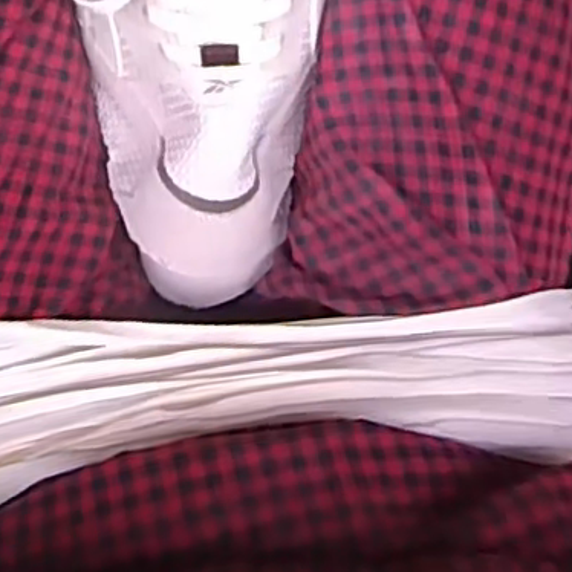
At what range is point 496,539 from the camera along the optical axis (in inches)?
12.69

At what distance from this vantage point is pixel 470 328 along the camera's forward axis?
0.391m

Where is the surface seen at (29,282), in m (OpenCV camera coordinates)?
(-0.111, -0.002, 0.394)

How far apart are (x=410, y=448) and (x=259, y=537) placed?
6.8 cm

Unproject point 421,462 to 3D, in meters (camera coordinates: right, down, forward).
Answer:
(0.048, 0.064, 0.345)

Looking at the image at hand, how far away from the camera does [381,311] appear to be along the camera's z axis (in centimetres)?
39.2

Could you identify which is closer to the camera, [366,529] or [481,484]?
[366,529]

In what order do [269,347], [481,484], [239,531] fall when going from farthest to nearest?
[269,347] > [481,484] > [239,531]

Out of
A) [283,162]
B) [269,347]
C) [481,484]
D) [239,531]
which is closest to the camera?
[239,531]

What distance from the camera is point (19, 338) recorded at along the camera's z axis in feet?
1.231

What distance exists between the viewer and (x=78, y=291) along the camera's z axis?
394 mm

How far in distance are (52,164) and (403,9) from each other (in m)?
0.157

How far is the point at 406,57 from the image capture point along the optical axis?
0.377m

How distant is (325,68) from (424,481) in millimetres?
172

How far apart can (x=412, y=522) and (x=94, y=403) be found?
0.130 m

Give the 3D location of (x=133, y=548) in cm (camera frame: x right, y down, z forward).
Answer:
(-5.2, 8.9, 31.5)

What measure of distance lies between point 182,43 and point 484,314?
0.544 ft

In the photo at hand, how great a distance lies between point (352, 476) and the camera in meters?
0.332

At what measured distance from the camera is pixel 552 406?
0.388 m

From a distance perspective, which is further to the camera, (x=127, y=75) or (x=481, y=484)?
(x=127, y=75)

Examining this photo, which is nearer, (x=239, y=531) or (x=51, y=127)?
(x=239, y=531)

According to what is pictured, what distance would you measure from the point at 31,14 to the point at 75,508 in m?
0.197

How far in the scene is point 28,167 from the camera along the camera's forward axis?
382 millimetres
